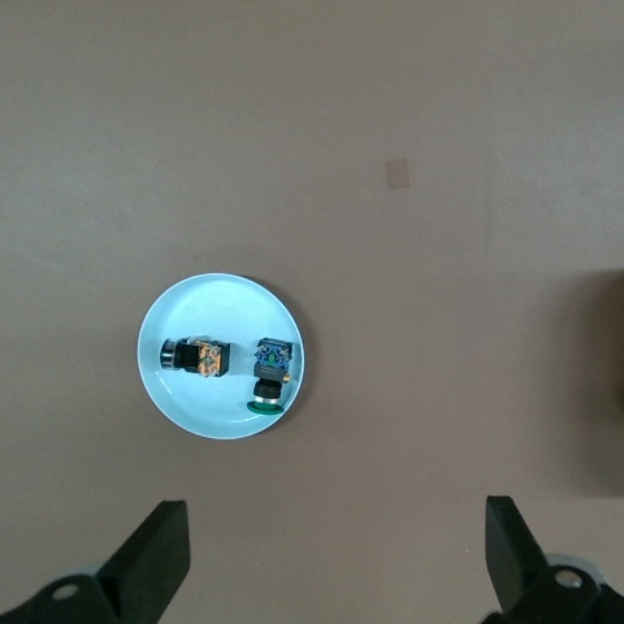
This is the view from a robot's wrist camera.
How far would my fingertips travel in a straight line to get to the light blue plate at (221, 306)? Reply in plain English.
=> Measured at the fingertips, my distance to the light blue plate at (221, 306) is 42.8 centimeters.
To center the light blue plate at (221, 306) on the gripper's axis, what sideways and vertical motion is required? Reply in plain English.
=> Aligning the claw with the light blue plate at (221, 306) in the gripper's own frame takes 15.6 centimeters to the left and 4.0 centimeters up.
